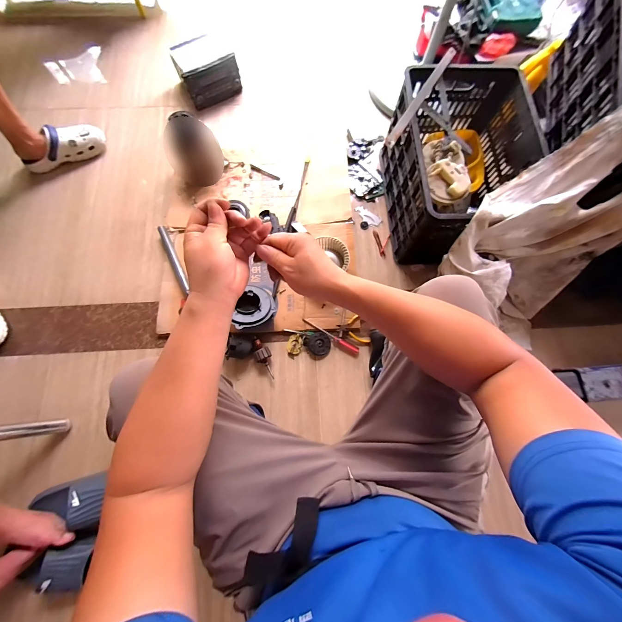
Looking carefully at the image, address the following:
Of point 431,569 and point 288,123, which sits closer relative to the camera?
point 431,569

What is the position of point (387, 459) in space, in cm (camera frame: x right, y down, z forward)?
(12.3, 23.8, 43.7)

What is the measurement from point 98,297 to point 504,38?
5.468ft

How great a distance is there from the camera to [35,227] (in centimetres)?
96.9

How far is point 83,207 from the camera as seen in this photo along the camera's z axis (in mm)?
984

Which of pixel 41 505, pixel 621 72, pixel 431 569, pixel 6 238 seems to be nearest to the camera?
pixel 431 569

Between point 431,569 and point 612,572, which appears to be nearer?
point 612,572

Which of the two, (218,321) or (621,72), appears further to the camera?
(621,72)

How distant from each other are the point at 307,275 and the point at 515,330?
851mm

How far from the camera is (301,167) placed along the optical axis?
99.9 cm

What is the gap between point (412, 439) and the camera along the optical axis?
0.43m

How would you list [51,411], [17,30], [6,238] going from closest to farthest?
[51,411]
[6,238]
[17,30]

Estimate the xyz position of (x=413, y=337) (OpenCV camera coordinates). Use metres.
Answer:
(0.126, 0.032, 0.333)

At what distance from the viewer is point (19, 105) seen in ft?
3.64

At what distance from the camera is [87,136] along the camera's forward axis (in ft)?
3.25

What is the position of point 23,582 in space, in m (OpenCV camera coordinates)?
(-0.698, 0.658, 0.661)

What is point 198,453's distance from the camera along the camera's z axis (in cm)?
31.4

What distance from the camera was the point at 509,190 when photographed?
69.1cm

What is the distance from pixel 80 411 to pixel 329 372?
28.70 inches

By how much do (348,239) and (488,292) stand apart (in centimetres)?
43.7

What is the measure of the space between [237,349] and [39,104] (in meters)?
1.36

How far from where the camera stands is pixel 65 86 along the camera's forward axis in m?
1.19

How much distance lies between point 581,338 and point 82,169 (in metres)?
1.86
